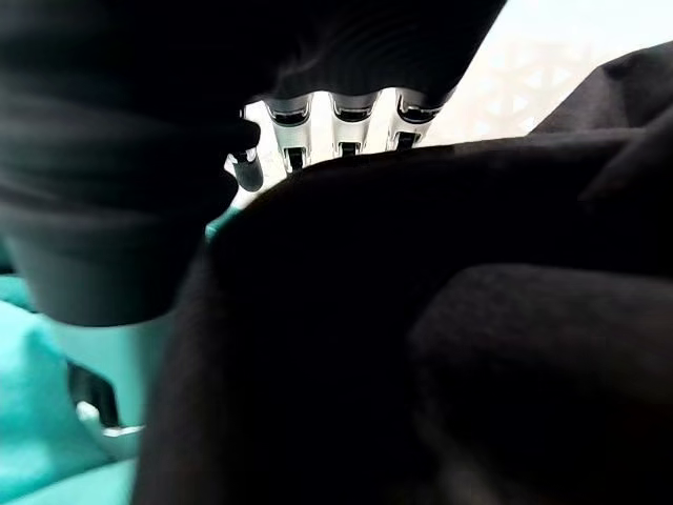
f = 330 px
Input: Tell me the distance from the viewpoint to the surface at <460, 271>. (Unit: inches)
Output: 3.5 inches
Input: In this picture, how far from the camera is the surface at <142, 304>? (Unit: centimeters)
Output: 10.5 centimeters
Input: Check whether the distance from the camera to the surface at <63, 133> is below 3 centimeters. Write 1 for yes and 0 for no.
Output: 0
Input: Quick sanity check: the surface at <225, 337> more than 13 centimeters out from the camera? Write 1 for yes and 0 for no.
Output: 0
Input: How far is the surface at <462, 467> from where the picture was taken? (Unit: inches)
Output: 2.7 inches
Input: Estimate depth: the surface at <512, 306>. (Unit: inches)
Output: 2.9 inches
